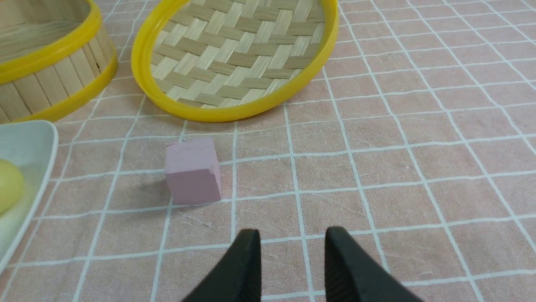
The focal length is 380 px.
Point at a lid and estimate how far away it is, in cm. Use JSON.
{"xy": [237, 55], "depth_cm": 41.4}
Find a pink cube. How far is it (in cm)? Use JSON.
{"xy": [192, 171], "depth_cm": 26.4}
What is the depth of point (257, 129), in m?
0.348
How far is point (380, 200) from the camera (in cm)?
27.8
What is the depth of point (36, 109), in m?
0.365
